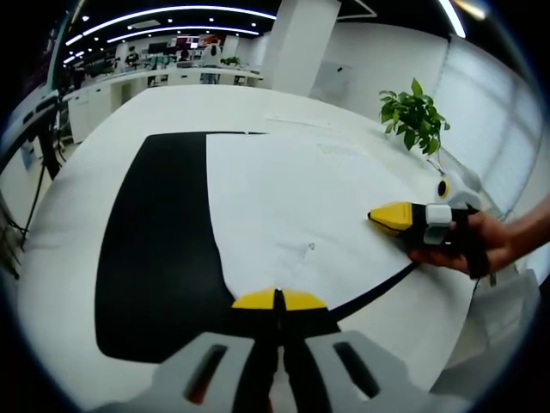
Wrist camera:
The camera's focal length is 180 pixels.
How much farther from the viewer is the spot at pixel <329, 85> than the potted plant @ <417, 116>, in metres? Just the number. 2.18
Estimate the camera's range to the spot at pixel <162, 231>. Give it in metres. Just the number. 0.13
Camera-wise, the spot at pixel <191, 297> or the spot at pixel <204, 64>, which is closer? spot at pixel <191, 297>
